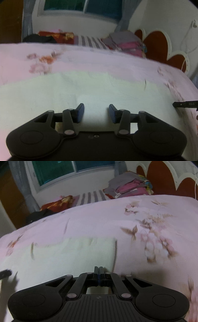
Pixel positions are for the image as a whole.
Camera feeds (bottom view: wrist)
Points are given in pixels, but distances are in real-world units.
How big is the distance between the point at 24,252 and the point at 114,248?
312mm

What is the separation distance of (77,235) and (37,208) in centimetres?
187.6

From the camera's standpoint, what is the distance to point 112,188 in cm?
111.2

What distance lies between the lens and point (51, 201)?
1495mm

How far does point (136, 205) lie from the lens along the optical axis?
314mm

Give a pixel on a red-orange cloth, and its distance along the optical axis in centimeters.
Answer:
(58,202), 112.1 centimeters

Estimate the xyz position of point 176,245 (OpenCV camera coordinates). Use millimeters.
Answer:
(189, -4, 166)

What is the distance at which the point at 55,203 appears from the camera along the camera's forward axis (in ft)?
3.724

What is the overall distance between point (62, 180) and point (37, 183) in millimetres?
550

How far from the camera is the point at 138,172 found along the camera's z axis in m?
1.101

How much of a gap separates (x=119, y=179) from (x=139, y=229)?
49.53 inches

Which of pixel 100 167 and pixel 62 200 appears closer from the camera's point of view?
pixel 62 200

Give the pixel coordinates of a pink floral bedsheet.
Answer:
(154,216)

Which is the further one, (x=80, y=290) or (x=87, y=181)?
(x=87, y=181)

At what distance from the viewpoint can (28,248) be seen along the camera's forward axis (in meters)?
0.264

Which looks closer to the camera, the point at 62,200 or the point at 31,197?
the point at 62,200

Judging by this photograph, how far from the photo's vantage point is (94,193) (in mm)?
1347

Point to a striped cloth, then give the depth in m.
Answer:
(91,197), 1.249 m

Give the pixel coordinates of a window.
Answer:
(69, 169)

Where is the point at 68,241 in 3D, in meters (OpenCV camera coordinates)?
(-0.086, -0.016, 0.243)

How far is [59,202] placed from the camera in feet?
3.515
